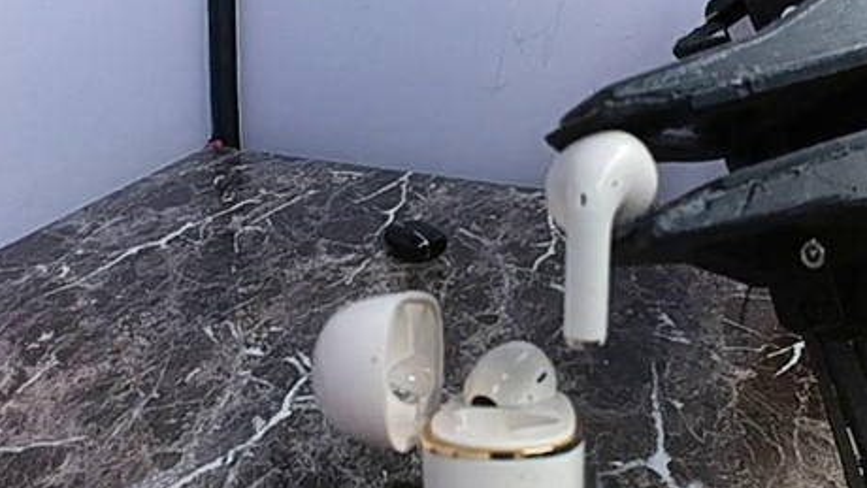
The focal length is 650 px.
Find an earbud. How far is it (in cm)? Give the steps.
Location: (604, 179)
Edge pixels: (602, 132), (602, 341)
Apparent size = 341 - 132 = 209 px
Actual size ≈ 2.9 cm
Depth = focal length · actual size / apparent size = 650 · 2.9 / 209 = 9.0 cm
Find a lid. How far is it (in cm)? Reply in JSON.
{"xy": [377, 355], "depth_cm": 7.8}
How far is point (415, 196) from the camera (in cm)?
69.5
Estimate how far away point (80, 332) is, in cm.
39.4
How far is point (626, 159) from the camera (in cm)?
8.9
